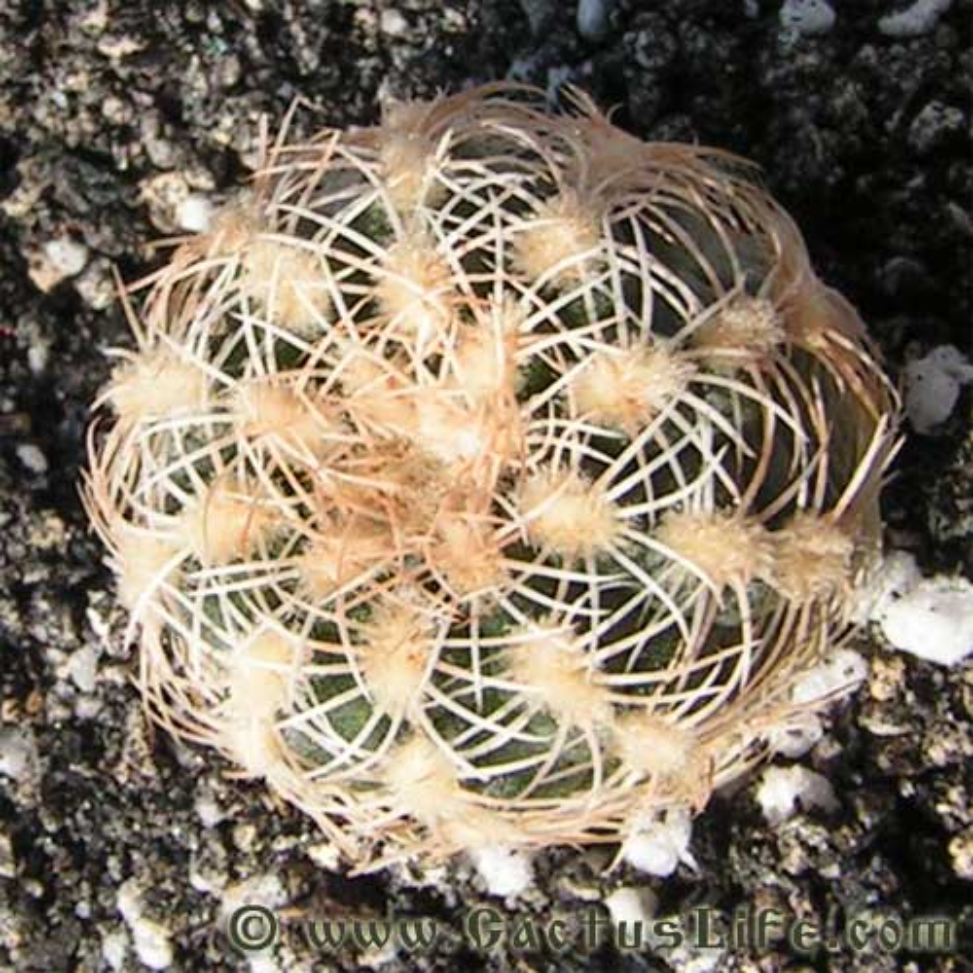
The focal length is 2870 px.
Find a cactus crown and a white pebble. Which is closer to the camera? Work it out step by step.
Cactus crown: pixel (489, 477), depth ≈ 12.0 cm
White pebble: pixel (792, 792), depth ≈ 14.9 cm
Comparison: 12.0 < 14.9
Closer to the camera: cactus crown
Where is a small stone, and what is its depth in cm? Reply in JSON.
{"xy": [57, 263], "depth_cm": 16.2}
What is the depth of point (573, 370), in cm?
12.2
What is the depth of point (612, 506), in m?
0.12
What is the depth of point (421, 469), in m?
0.12
